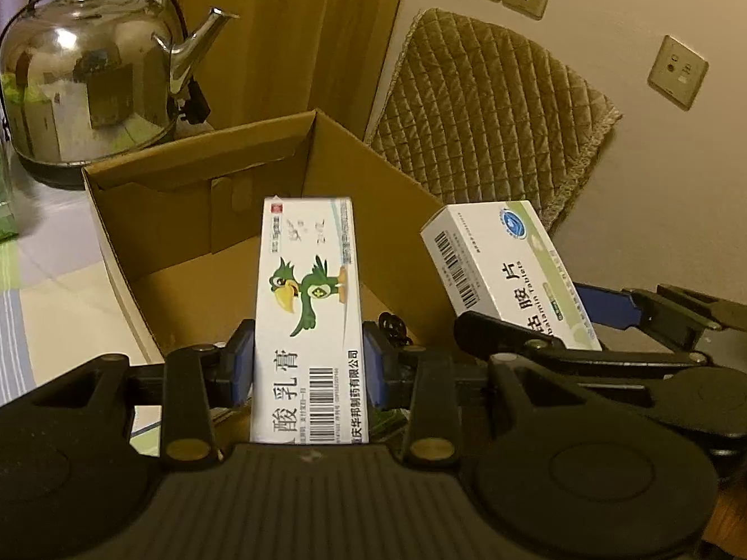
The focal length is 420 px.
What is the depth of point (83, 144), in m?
0.408
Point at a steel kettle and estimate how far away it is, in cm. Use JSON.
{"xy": [96, 62], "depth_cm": 37.1}
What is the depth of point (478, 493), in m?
0.048
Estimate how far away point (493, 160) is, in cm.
66.1
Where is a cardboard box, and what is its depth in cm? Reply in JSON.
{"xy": [497, 262], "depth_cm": 17.4}
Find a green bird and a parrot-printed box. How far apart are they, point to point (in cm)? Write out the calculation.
Green bird: at (317, 285), depth ≈ 15.0 cm
Parrot-printed box: at (307, 363), depth ≈ 13.5 cm
Difference in the image plane ≈ 2.5 cm
Depth difference = 15.0 - 13.5 = 1.5 cm
Distance = sqrt(difference in the image plane^2 + depth difference^2) = sqrt(2.5^2 + 1.5^2) = 2.9 cm
